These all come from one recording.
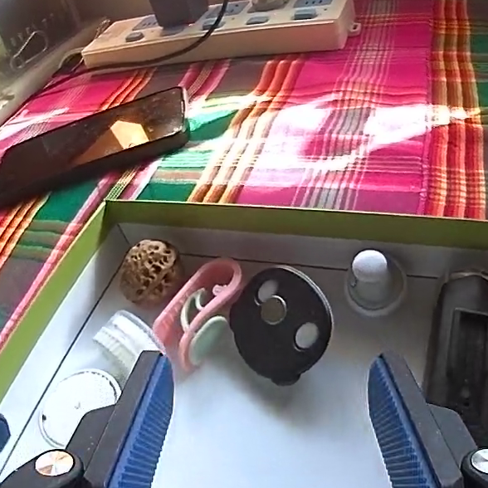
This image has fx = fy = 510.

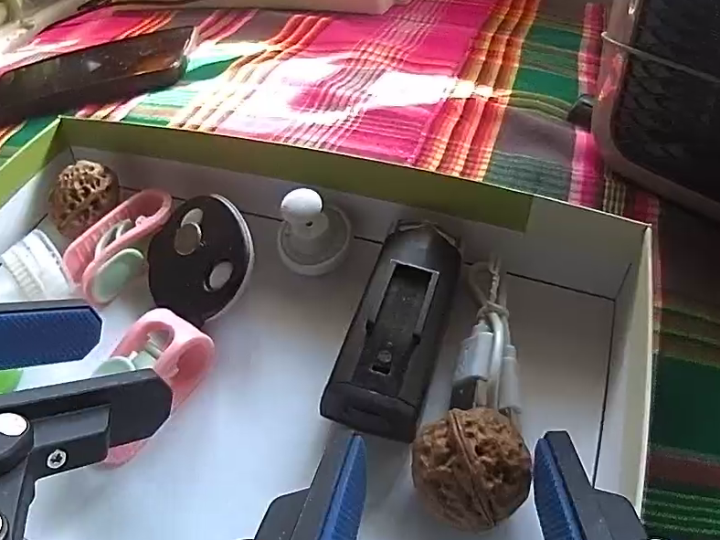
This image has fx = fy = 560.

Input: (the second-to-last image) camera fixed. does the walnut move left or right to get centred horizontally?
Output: right
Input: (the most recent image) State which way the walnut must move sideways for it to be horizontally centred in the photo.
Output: left
